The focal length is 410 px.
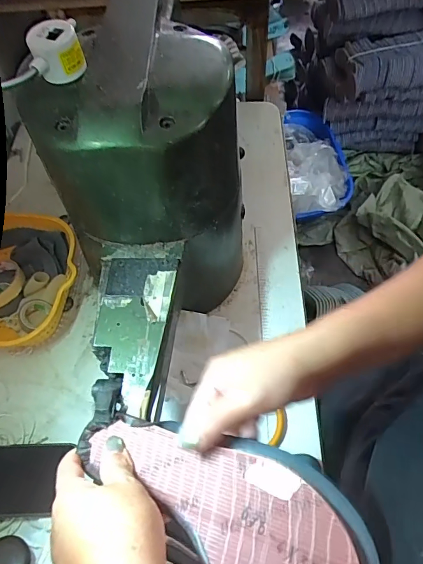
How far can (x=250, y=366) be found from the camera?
0.303 meters

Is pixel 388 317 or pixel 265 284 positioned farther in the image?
pixel 265 284

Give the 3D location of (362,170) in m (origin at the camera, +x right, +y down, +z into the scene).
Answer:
(0.604, -0.448, 1.641)

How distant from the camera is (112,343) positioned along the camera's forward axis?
0.385m

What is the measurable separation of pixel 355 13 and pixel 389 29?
0.445 feet

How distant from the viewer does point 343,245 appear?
150.2 cm

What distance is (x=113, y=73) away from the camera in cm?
35.5

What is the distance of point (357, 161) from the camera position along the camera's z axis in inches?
64.77

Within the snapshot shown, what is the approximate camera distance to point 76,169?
0.358 m

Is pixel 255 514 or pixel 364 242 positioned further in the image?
pixel 364 242

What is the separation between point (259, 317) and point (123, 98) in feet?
1.169

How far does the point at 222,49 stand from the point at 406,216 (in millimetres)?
1236

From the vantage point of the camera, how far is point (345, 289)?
129.6cm

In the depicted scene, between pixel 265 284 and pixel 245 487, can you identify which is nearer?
pixel 245 487

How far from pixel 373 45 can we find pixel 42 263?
143.0 centimetres

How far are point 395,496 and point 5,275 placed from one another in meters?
0.583

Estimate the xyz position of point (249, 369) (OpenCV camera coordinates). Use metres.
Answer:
(0.028, 0.065, 0.302)

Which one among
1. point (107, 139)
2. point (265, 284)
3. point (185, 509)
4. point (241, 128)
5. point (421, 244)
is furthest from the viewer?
point (421, 244)

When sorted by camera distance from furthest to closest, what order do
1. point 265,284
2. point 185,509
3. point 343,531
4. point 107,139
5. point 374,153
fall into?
point 374,153 > point 265,284 > point 107,139 > point 185,509 > point 343,531

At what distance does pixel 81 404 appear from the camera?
545 millimetres

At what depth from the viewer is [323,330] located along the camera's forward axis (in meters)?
0.308

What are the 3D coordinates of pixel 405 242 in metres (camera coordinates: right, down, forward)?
(0.655, -0.134, 1.381)

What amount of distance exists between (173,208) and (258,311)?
25.1 centimetres
